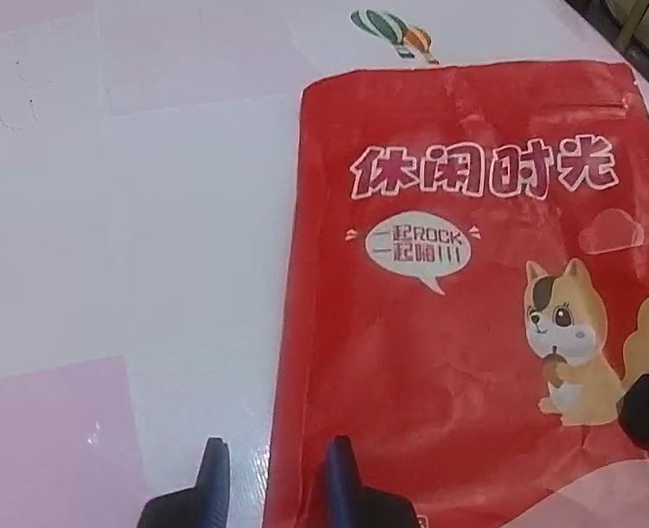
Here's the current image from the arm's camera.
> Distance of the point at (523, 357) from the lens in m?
0.143
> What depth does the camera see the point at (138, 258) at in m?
0.154
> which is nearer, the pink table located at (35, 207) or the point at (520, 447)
point at (520, 447)
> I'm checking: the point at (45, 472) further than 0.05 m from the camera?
yep
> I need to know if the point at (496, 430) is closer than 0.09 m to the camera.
nope
